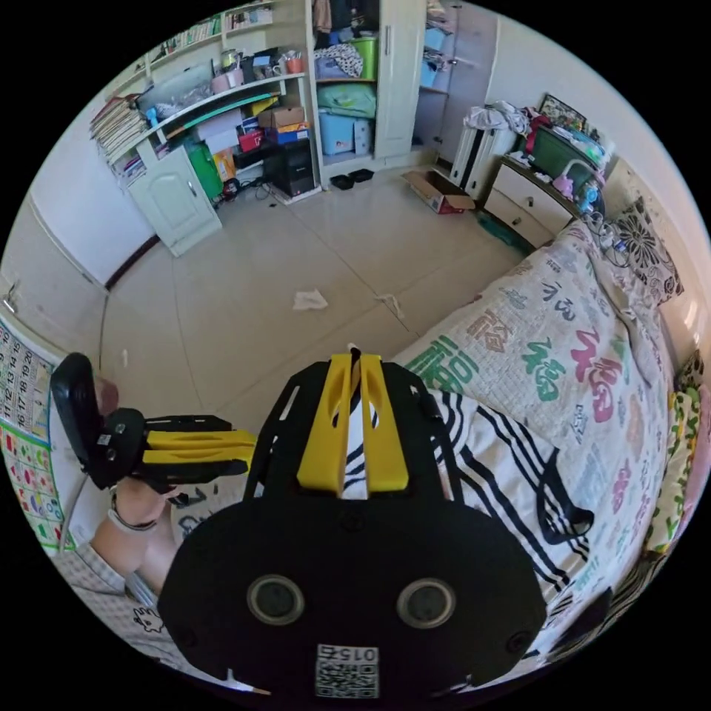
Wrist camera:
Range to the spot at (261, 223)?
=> about 110.8cm
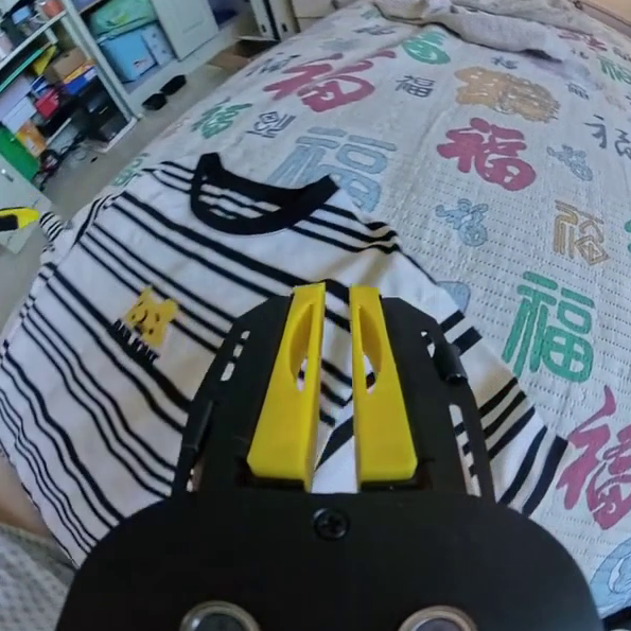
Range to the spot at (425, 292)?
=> about 26.5cm
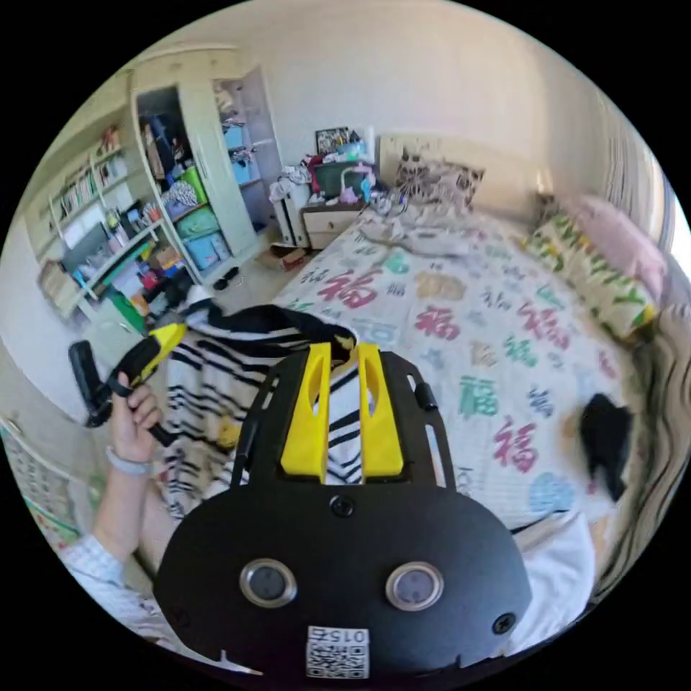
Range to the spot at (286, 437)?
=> about 6.8cm
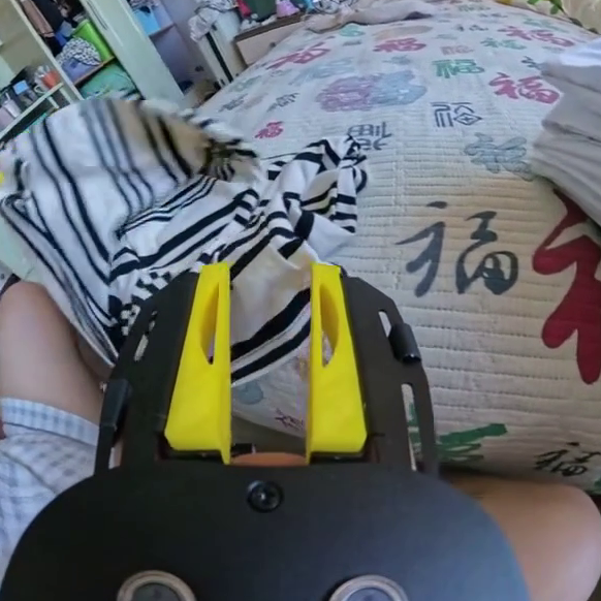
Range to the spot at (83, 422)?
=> about 28.6cm
